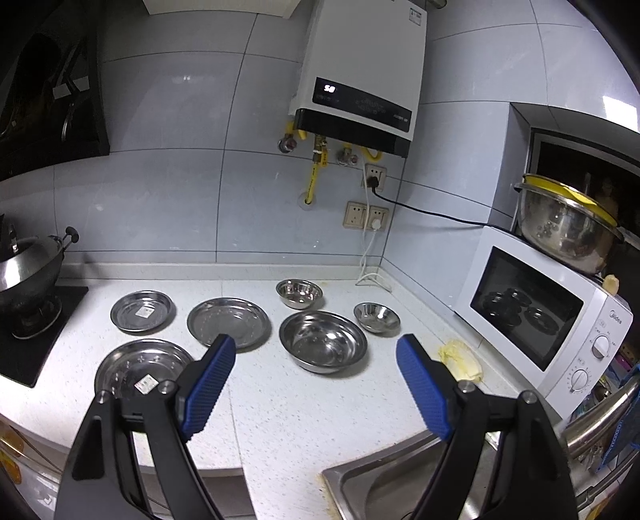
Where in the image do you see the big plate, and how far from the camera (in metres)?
(132, 369), 0.337 metres

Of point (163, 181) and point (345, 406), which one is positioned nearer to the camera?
point (345, 406)

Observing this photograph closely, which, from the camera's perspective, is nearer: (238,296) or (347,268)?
(238,296)

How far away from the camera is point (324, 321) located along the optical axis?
1.853ft

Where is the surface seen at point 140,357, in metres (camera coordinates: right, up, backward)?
(-0.355, -0.171, -0.369)

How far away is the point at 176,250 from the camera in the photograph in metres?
0.650

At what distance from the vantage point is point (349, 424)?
354 millimetres

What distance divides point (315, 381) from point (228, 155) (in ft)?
1.950

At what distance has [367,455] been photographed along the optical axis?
0.295 metres

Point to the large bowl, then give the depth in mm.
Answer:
(323,340), 543 mm

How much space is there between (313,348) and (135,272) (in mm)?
597

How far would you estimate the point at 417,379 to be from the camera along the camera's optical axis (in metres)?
0.091

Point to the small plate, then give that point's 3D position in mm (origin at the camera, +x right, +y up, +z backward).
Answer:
[143,311], at (-444, -101, -495)

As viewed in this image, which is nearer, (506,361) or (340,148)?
(506,361)

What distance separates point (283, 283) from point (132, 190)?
536mm

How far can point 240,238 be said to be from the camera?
70.4 centimetres

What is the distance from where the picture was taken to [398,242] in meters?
0.816

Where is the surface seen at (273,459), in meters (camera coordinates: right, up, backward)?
(-0.067, -0.272, -0.274)

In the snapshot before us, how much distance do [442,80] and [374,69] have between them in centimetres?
27.6

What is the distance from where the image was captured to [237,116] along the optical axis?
20.95 inches
